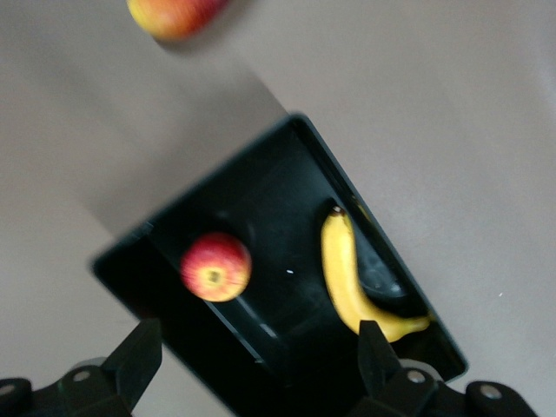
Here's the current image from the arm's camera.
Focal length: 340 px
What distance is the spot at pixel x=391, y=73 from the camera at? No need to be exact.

about 0.35 m

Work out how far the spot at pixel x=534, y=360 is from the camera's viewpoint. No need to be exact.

about 0.45 m

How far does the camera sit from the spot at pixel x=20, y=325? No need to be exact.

about 0.44 m

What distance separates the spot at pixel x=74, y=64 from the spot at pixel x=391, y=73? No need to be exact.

about 0.33 m

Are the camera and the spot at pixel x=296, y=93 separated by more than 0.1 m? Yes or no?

yes

